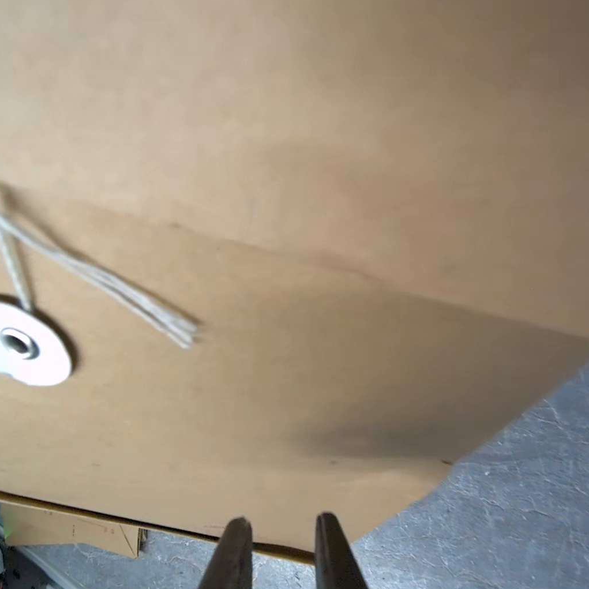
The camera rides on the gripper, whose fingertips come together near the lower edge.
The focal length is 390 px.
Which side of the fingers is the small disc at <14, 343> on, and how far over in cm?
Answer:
6.3 to the left
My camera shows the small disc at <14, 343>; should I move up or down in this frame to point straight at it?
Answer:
up
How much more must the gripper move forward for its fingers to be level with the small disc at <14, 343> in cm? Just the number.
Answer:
1.6
